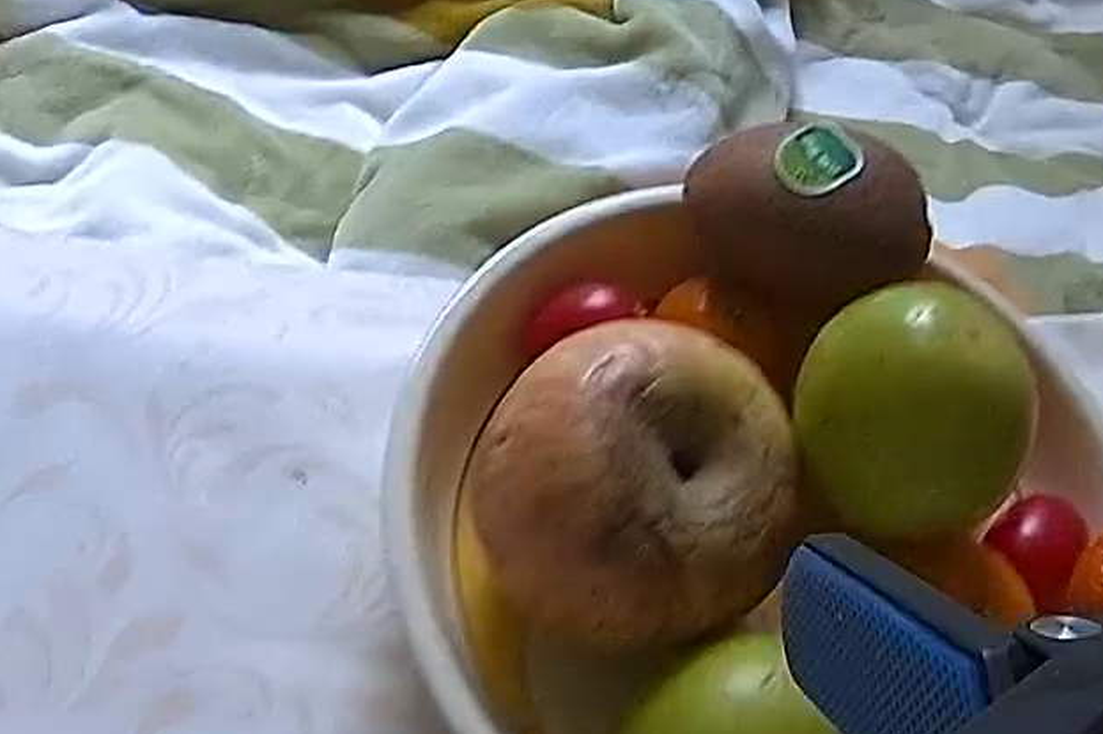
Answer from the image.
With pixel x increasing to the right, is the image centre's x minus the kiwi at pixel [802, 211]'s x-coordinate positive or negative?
negative
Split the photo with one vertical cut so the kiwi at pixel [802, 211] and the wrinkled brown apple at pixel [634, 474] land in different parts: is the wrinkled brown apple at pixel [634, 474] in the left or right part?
left
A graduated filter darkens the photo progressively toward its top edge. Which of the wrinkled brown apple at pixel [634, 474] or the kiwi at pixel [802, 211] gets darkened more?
the kiwi
